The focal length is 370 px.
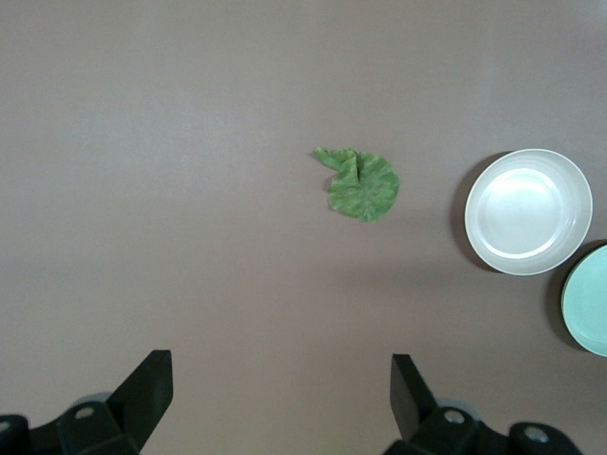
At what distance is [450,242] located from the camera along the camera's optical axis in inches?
23.79

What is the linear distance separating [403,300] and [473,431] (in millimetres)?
537

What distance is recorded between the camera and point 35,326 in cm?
62.8

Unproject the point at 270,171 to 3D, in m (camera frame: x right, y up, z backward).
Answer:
(-0.052, 0.089, -0.592)

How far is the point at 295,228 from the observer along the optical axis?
1.981ft

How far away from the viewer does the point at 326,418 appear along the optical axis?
0.646 m

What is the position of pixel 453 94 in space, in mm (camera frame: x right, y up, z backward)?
(233, 206, -574)

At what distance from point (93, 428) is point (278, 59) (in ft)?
1.846

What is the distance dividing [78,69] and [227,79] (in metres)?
0.230

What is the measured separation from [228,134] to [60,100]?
265mm

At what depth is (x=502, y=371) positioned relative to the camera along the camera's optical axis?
2.078 feet

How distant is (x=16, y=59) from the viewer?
1.875 feet

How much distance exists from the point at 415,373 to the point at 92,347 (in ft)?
2.168

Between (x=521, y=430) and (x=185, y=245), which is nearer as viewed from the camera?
(x=521, y=430)

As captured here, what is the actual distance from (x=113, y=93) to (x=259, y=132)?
23.4cm

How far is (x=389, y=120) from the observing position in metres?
0.580

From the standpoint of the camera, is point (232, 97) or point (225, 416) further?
point (225, 416)

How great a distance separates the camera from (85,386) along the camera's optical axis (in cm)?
64.1

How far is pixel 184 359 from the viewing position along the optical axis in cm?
63.4

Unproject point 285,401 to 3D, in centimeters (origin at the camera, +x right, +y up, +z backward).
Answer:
(-3.1, -30.4, -64.3)
